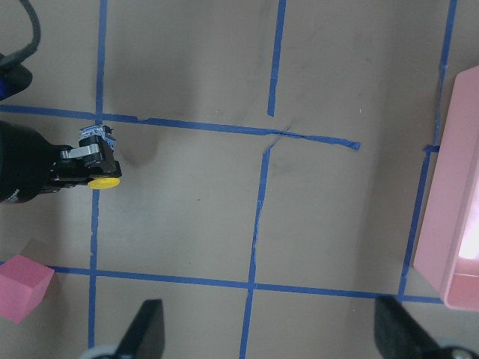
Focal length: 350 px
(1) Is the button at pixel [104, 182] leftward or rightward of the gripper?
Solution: Left
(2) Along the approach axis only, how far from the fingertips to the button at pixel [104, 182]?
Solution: 26.1 cm
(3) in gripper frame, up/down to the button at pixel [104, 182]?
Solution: 2.8 cm up
